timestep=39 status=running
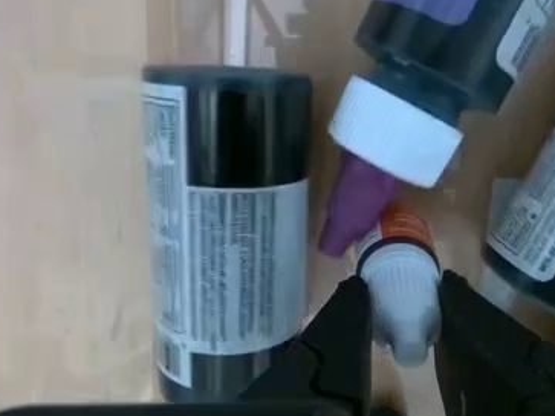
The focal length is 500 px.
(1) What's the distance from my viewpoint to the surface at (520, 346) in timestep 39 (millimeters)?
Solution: 67
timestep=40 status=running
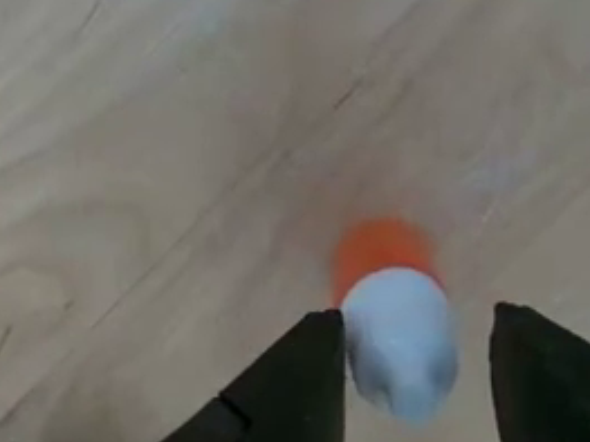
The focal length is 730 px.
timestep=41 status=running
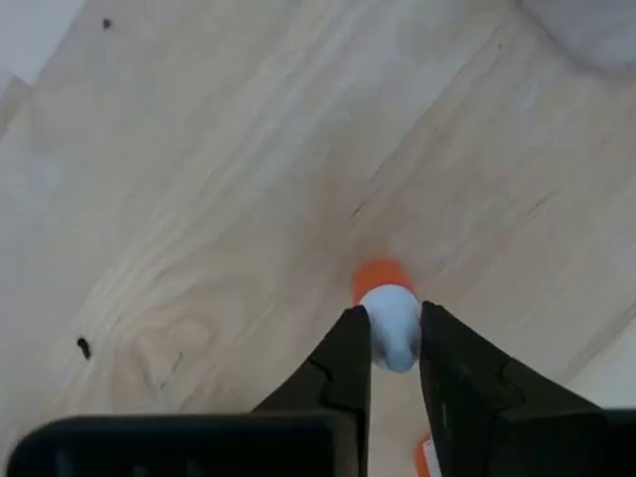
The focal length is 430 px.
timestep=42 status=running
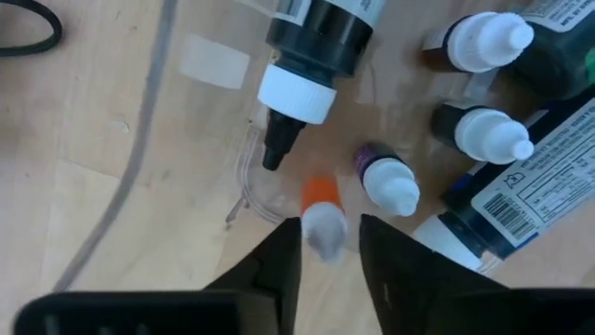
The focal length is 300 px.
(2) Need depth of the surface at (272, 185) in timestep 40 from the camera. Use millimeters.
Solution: 134
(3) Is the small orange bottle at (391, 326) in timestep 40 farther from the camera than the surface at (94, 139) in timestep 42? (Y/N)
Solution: N
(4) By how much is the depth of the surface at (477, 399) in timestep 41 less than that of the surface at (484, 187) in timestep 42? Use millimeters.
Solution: 54
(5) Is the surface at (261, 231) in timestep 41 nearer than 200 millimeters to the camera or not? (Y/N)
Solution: Y
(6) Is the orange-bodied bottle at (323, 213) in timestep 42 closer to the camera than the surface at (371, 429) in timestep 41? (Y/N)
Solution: Y
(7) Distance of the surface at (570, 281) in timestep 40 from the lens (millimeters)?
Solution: 140
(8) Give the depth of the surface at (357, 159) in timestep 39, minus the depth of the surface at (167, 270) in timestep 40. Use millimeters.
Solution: -29
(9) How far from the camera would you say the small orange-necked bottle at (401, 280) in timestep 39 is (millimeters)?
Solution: 97
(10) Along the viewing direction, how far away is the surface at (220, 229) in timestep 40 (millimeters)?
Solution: 137
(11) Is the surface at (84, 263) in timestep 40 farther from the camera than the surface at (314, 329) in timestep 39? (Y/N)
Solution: Y
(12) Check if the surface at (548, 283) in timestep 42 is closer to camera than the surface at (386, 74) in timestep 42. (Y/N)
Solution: N
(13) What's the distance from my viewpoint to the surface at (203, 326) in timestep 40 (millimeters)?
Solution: 142
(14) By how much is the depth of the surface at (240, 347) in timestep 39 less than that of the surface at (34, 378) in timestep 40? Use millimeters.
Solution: 30
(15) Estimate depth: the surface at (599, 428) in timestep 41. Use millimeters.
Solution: 36
